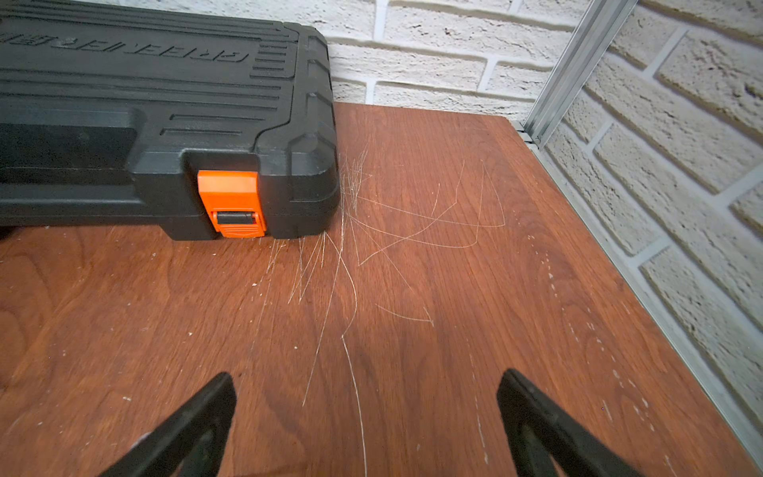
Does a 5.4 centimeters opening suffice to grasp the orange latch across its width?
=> Yep
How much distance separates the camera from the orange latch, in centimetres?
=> 16.6
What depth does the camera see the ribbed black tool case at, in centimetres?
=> 16.8
